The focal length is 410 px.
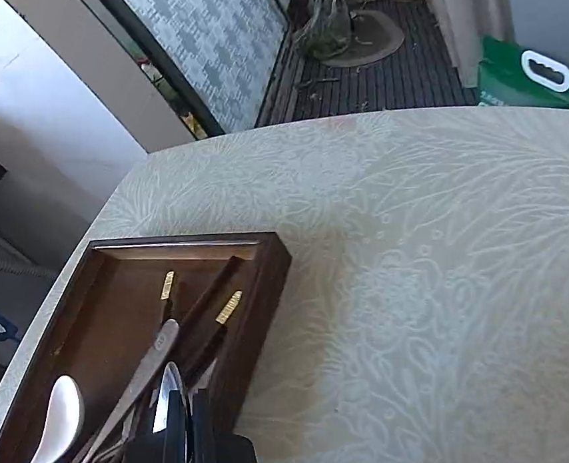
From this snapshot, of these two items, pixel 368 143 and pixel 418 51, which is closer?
pixel 368 143

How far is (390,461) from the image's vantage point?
167mm

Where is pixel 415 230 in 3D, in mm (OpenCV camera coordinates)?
(81, -3, 245)

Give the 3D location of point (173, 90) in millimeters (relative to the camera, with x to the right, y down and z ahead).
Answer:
(-238, -331, 881)

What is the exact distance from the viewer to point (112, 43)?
64.6cm

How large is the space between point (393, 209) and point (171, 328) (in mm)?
159

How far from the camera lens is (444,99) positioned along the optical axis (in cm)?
116.5

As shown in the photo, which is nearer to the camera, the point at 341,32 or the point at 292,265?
the point at 292,265

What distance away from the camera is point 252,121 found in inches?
46.81

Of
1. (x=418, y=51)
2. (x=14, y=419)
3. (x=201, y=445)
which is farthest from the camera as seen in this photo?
(x=418, y=51)

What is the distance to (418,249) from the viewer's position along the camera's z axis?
0.24 m

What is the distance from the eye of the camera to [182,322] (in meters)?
0.24

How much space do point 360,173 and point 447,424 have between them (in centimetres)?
18.0

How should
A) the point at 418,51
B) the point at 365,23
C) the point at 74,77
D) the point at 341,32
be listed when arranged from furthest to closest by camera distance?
the point at 365,23 → the point at 341,32 → the point at 418,51 → the point at 74,77

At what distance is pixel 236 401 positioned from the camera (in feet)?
0.68

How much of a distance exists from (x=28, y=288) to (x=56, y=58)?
83.9 centimetres

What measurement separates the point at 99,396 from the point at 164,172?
235 millimetres

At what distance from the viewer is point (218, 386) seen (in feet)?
0.65

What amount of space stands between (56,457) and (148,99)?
2.187 ft

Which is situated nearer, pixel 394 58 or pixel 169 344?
pixel 169 344

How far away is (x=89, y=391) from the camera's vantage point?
0.25m

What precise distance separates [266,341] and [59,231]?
0.99m

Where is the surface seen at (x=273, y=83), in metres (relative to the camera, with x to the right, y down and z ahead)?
(-0.018, -0.507, 1.348)
